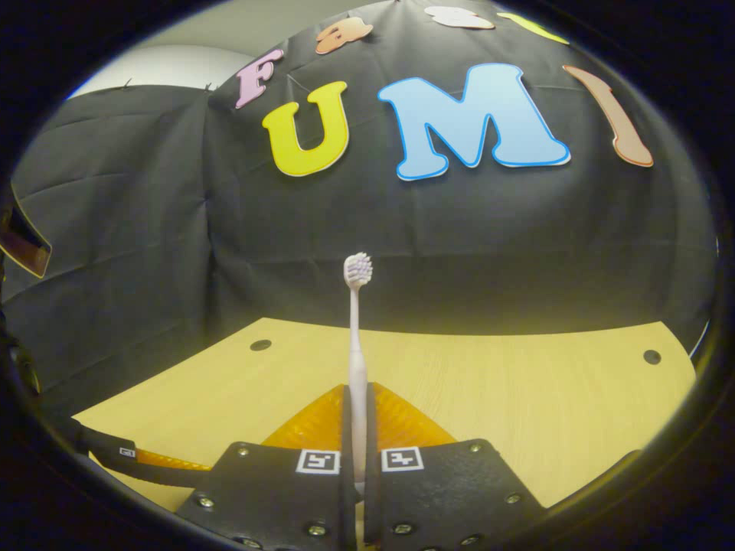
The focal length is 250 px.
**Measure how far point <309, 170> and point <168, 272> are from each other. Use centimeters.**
69.2

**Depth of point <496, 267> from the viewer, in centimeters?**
43.0

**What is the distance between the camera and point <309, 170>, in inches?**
23.5

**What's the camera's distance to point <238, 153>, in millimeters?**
710

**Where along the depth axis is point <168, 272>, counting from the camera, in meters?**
0.715

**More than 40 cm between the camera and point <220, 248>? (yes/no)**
yes

